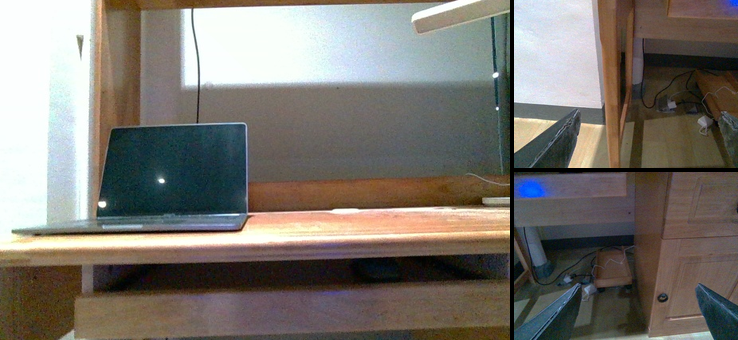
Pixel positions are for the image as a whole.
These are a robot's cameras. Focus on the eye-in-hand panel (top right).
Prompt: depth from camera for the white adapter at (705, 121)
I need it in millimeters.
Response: 946

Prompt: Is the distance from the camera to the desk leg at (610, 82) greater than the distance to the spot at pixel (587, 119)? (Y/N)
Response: N.

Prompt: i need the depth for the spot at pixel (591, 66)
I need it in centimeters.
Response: 72.9

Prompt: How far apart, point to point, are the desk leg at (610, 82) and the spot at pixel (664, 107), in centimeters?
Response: 71.2

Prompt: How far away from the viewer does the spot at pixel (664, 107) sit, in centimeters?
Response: 106.7

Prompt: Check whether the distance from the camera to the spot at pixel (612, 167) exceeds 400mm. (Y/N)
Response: Y.

